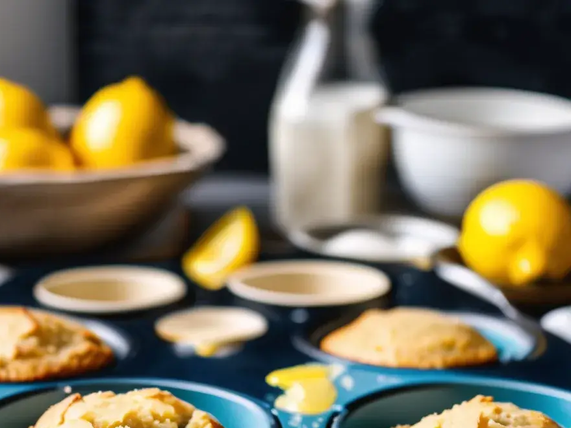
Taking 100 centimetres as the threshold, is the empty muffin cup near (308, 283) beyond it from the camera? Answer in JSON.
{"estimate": false}
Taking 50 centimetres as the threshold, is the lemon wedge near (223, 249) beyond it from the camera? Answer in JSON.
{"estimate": true}
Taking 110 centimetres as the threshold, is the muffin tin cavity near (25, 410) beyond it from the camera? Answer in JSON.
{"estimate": false}
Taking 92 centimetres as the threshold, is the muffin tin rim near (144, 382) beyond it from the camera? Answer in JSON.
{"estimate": false}
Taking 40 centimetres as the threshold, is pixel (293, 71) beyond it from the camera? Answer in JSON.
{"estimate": true}
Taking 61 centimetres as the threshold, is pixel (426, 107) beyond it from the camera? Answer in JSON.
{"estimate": true}
